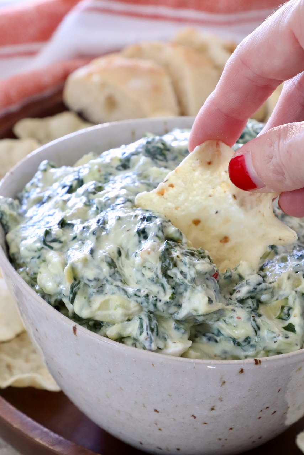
The scattered tortilla chip located at 217,209 width, in millimetres? Leave out the unit.
=> 46
I'd like the distance from the camera to the scattered tortilla chip located at 217,209. Answer in millimetres. Leave out the unit.
=> 266
